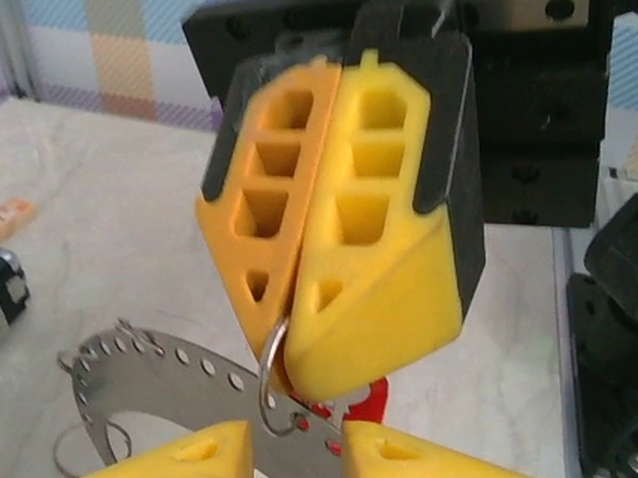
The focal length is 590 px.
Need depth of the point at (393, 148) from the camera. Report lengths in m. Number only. 0.108
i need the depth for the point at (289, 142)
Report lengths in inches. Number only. 4.5
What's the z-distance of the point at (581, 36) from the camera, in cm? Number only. 13.2
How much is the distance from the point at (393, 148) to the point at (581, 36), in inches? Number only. 2.3
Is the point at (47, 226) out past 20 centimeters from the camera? Yes
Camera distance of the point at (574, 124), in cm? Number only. 14.2
